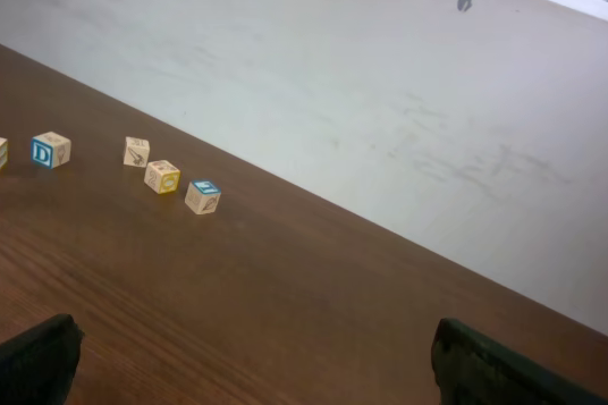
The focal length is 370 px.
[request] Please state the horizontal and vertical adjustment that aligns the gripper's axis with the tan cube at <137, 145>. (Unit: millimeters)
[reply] The alignment correction needed for the tan cube at <137, 145> in the gripper frame is 161 millimeters left and 69 millimeters down.
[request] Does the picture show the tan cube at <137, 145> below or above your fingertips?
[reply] The tan cube at <137, 145> appears above the fingertips in the picture.
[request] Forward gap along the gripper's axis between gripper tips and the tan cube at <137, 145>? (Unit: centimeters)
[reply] 41 centimeters along the approach axis.
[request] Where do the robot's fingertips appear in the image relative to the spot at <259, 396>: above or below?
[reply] In the image, the robot's fingertips are above the spot at <259, 396>.
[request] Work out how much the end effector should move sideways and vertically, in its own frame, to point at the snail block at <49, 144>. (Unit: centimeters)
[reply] It's 24 centimeters left and 5 centimeters down in the gripper's frame.
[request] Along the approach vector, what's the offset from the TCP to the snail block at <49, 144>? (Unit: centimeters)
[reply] Estimated 34 centimeters.
